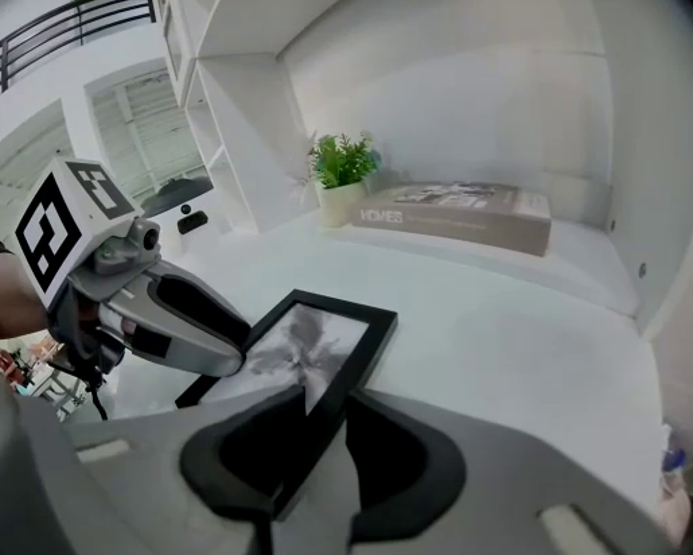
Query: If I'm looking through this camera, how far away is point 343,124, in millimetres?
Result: 458
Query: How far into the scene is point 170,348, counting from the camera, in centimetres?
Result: 9.9
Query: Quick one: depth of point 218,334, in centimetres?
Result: 13.1
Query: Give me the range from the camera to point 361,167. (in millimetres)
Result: 365
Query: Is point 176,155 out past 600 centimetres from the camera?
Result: Nope
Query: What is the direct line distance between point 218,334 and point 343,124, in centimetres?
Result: 55.4
